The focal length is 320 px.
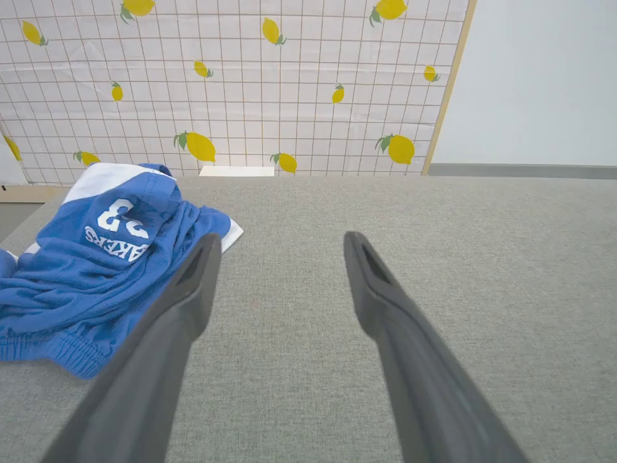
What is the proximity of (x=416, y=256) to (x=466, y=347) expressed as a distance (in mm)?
90

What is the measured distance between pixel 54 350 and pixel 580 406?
312 mm

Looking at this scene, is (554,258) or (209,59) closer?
(554,258)

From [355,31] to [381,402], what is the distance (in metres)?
0.804

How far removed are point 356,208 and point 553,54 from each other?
1079mm

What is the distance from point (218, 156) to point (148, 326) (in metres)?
0.888

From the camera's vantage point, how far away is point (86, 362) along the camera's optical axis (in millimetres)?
167

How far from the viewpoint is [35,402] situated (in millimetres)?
169

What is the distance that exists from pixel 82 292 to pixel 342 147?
0.821 metres

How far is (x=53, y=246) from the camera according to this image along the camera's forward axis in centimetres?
18.9

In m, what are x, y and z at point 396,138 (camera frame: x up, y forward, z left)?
(0.268, 0.915, -0.249)

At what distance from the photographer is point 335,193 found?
1.288 ft

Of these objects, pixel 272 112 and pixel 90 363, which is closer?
pixel 90 363

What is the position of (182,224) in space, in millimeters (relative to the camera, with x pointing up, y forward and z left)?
(7, 254, 107)

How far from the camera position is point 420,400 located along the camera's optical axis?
0.063 meters

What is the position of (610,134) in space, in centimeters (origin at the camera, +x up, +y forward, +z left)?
(34.9, 118.6, -108.1)

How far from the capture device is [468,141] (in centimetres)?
114.2

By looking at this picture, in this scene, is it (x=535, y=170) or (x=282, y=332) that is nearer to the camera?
(x=282, y=332)

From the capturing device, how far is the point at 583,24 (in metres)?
0.954

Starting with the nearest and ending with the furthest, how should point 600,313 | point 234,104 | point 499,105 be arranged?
point 600,313 < point 234,104 < point 499,105

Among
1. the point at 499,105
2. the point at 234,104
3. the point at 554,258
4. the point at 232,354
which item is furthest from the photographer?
the point at 499,105

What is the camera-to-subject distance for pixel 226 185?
39.8cm

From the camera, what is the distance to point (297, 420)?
0.180 metres
